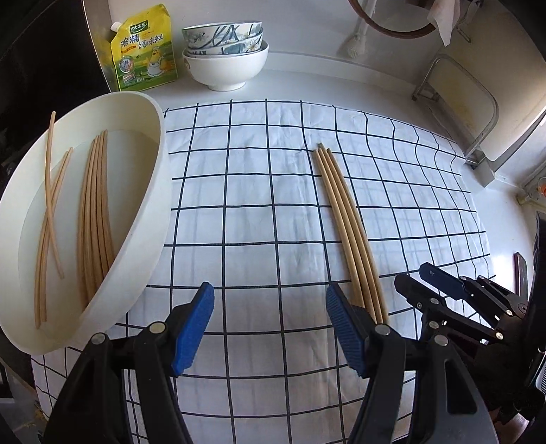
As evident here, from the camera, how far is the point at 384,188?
0.24m

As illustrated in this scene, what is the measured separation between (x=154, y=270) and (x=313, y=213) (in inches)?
6.34

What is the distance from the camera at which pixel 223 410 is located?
0.12 metres

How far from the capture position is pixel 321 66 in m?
0.35

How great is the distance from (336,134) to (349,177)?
0.07 meters

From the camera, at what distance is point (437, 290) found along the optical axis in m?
0.17

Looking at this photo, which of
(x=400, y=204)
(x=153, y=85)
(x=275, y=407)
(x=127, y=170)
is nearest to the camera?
(x=275, y=407)

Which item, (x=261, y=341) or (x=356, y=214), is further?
(x=356, y=214)

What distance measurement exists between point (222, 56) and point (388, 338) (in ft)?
1.08

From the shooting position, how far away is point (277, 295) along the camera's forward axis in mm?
173

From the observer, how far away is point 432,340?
62 millimetres

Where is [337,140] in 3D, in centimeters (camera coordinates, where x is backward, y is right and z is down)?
(-26.4, 8.6, -10.9)

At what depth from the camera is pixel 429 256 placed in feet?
0.67

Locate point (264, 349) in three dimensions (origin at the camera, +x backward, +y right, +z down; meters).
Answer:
(-0.152, -0.007, 0.102)

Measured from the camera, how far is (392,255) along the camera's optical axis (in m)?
0.20

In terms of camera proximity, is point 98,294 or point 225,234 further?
point 225,234

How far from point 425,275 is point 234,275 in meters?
0.18

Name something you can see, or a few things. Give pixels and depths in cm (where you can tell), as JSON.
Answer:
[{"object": "seasoning pouch", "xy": [144, 51]}, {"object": "desk", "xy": [305, 79], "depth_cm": 34.8}, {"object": "white basin", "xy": [154, 192], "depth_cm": 12.1}, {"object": "checked cloth", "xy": [254, 213], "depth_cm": 20.5}]
